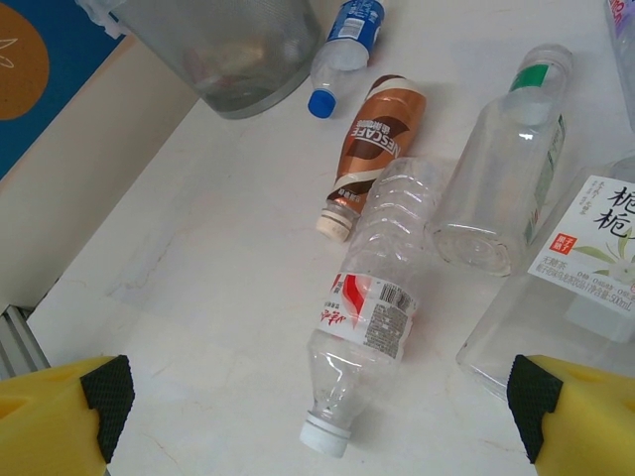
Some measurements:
If a level laser beam moves upward across the image from its bottom, which of the white-capped bottle @ (369, 302) or the brown bottle @ (374, 148) does it cross first?
[A] the brown bottle
[B] the white-capped bottle
[B]
From the camera's view, which way would the brown bottle @ (374, 148) have to be slid to move it toward the gripper, left or right?
[A] left
[B] right
[A]
If this photo were flipped upside down, would the white-capped bottle @ (369, 302) appear above the brown bottle @ (374, 148)?
[A] yes
[B] no
[A]
